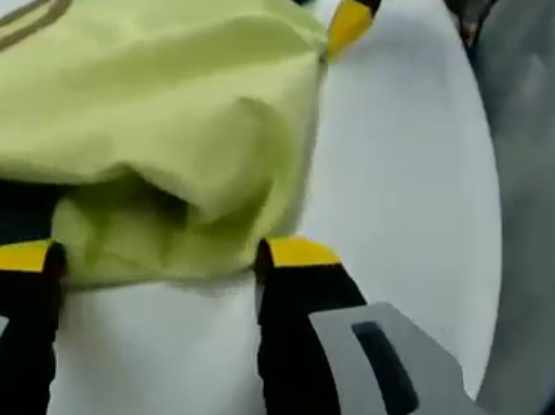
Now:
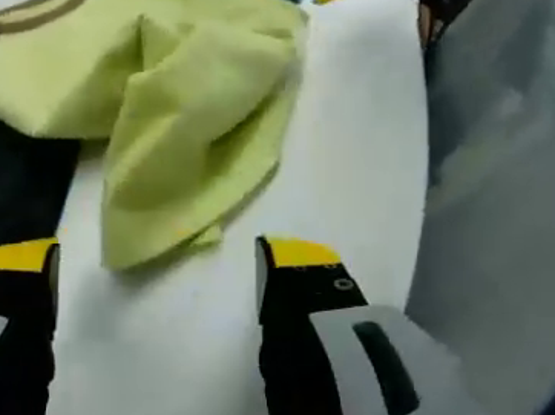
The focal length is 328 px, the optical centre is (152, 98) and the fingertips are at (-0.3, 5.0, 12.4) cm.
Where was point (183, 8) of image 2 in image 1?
[174, 13]
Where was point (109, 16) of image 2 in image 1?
[93, 26]
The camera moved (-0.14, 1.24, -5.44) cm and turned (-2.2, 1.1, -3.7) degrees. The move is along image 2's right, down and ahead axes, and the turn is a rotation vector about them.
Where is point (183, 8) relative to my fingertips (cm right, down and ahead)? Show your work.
In image 1: (174, 13)
Lens distortion: small
Corrected for the turn = (174, 13) rotated by (2.2, -1.1, 3.7) degrees = (174, 1)
Shift in x = 174 - 183 = -9 px, too small to triangulate
Estimated depth ≈ 29.3 cm
Right of the camera ≈ 2.9 cm
Down from the camera ≈ -8.3 cm
Offset = (right, down, depth) - fingertips = (2.9, -8.3, 29.3) - (-0.3, 5.0, 12.4) = (3.2, -13.3, 16.9) cm
If I closed now, would that point be between the fingertips? no
